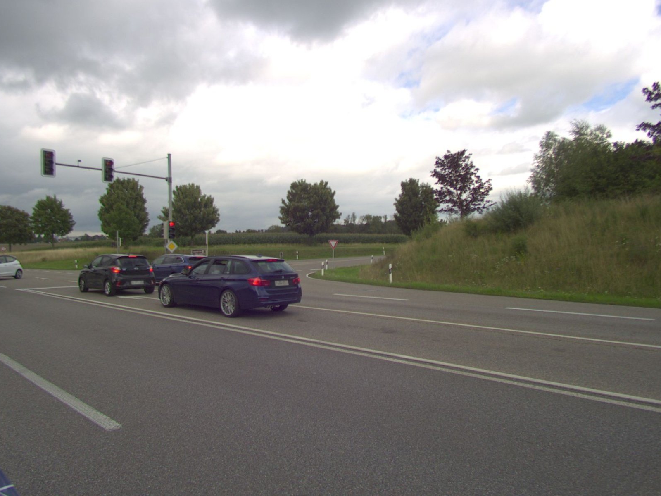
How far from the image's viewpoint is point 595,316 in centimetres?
1017

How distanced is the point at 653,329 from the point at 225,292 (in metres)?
8.64

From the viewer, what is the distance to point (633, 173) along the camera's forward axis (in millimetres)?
27556

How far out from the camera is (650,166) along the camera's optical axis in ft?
88.1

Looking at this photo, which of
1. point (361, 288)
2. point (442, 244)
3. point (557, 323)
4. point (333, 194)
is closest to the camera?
point (557, 323)

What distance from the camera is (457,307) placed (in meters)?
11.8

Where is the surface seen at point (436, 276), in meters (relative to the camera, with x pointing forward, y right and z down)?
(23.38, 5.79, 1.55)

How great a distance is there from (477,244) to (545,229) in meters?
3.38

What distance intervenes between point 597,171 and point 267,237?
55.2 m

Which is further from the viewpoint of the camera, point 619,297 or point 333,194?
point 333,194

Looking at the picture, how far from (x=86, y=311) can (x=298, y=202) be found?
53.8m

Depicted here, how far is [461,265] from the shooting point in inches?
908

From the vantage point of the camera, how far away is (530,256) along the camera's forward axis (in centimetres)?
2018

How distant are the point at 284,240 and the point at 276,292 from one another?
6594 centimetres

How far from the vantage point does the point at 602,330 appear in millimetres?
8238

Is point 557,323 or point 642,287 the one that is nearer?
point 557,323

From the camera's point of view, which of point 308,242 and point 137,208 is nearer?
point 308,242

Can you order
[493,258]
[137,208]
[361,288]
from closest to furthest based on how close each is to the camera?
[361,288] < [493,258] < [137,208]

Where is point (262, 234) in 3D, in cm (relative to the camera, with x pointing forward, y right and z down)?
(7786, -1306, -245)

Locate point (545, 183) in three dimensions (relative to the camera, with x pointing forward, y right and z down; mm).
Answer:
(41447, 20637, -6037)

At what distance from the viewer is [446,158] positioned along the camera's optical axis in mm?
39598

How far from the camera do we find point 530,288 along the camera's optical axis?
60.1 ft

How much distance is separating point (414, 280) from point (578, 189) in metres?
14.9
